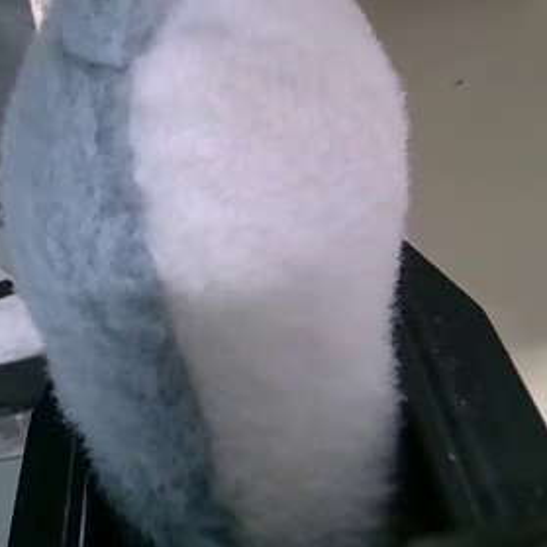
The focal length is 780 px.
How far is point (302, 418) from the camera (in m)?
0.06
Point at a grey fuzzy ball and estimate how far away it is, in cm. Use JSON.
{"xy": [193, 208], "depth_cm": 5.7}
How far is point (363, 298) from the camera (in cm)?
6.1
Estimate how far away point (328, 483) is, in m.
0.06
